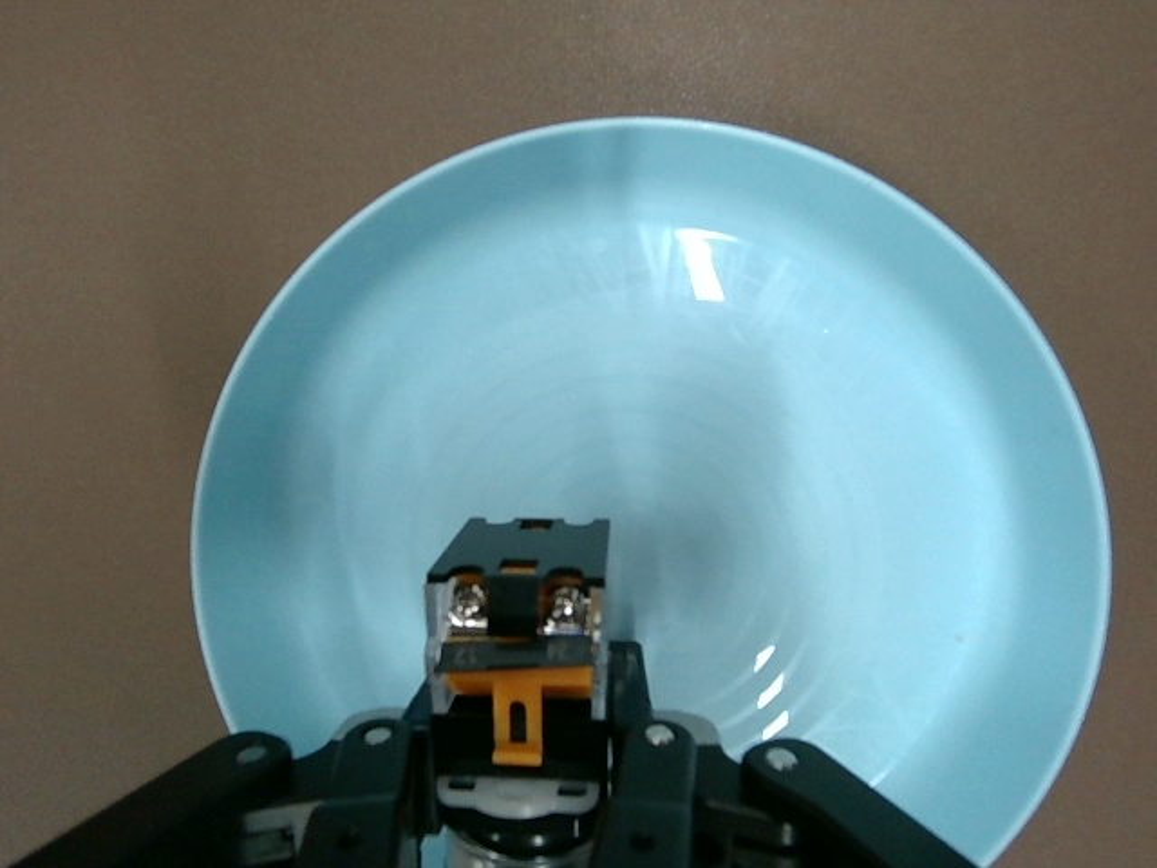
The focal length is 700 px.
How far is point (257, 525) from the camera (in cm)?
15.5
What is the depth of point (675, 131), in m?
0.130
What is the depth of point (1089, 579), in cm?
13.6
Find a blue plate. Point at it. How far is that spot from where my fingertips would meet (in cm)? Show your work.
Where the fingertips would meet: pixel (540, 706), depth: about 16.4 cm
Blue plate: pixel (693, 333), depth: about 15.1 cm
Forward = object depth - fingertip depth = 15.1 - 16.4 = -1.3 cm
Right of the fingertips: about 3.4 cm
Down from the fingertips: about -8.5 cm
Total distance = sqrt(forward^2 + right^2 + down^2) = sqrt((-1.3)^2 + 3.4^2 + (-8.5)^2) = 9.2 cm
